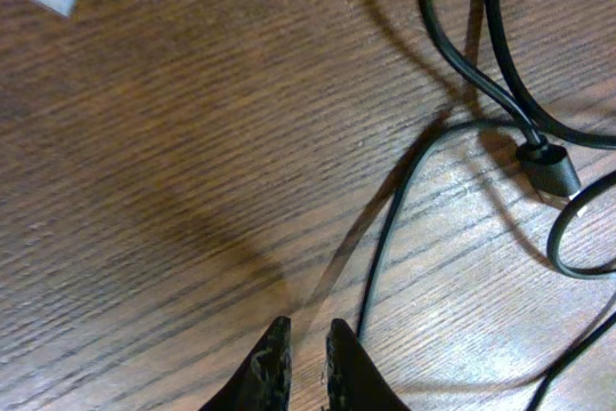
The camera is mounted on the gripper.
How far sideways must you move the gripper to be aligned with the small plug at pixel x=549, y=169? Right: 2.9 inches.
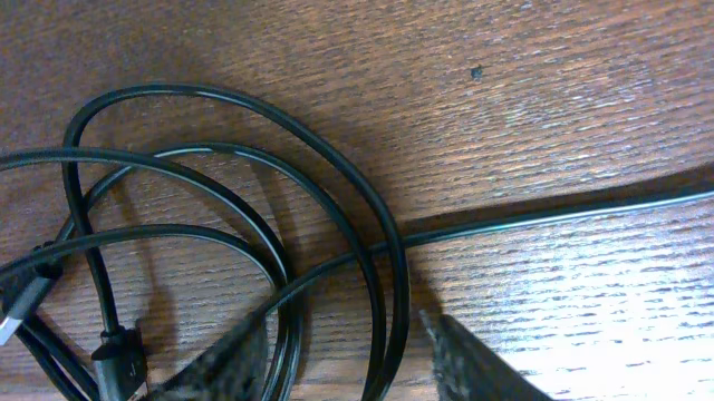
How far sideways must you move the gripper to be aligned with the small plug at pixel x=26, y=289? Left: 4.0 inches.
